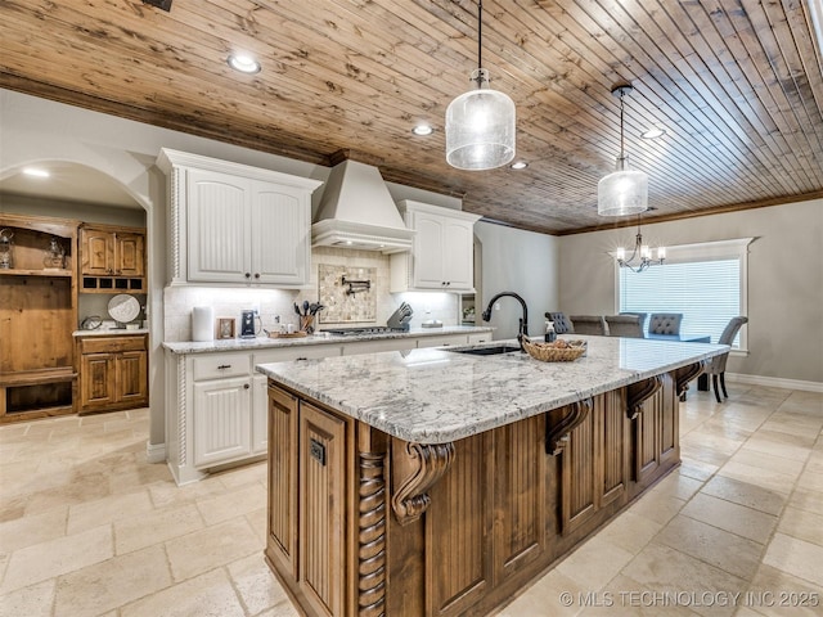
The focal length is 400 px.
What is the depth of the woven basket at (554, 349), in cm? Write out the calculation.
Edge pixels: (522, 347), (586, 350)
Actual size ≈ 34.9 cm
Apparent size = √((586 − 522)² + (350 − 347)²) = 64 px
Depth = focal length × actual size ÷ apparent size = 400 × 34.9 ÷ 64 = 218.1 cm
